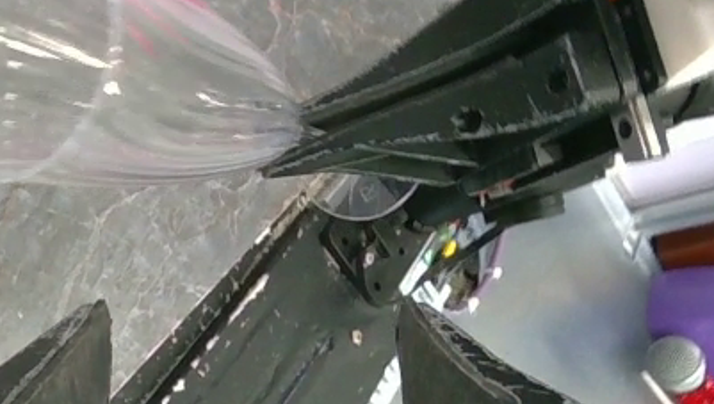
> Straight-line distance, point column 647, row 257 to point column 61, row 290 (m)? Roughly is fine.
0.67
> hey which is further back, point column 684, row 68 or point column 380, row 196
point column 380, row 196
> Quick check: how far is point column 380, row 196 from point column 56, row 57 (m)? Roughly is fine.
0.41
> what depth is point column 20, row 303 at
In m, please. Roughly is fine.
0.36
